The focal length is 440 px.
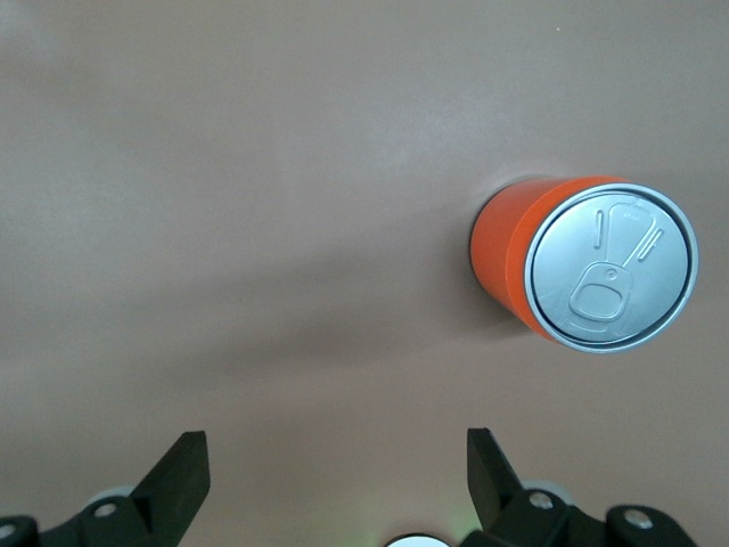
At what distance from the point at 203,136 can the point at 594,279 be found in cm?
51.2

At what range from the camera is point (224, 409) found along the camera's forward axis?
679mm

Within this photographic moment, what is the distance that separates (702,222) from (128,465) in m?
0.935

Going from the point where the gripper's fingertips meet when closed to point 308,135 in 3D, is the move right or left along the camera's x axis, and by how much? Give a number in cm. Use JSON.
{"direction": "left", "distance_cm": 6.9}

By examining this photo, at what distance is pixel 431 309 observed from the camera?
63.9 cm

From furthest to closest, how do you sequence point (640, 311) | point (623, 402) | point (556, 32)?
point (623, 402) → point (556, 32) → point (640, 311)

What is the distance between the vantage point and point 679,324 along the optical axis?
24.97 inches

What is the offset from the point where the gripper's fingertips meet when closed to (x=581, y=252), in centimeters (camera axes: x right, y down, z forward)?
(21.3, -8.1, 25.0)

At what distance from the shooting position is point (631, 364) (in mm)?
648

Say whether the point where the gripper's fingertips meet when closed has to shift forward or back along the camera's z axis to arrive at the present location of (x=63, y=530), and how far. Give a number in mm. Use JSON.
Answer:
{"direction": "back", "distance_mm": 55}

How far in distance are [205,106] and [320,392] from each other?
438 mm

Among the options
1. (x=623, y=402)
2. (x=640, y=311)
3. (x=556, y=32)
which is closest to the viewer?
(x=640, y=311)

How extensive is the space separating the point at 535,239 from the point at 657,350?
38.1 centimetres

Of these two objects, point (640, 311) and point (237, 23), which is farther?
point (237, 23)

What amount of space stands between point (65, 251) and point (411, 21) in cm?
57.9

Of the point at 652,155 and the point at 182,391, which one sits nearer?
the point at 652,155

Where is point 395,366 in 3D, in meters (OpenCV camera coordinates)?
(0.042, 0.136, 0.659)

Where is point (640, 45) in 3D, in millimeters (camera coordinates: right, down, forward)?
(351, -295, 560)

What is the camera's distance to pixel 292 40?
1.865 feet

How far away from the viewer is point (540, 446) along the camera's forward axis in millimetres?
679

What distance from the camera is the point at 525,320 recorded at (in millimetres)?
461

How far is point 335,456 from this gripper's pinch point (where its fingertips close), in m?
0.575

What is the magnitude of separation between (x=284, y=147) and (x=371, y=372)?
0.346m

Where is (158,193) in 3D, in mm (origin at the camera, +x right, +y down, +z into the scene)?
(-292, -115, 614)

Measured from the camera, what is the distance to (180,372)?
0.668 meters

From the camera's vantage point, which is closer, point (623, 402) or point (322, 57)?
point (322, 57)

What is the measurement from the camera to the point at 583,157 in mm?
591
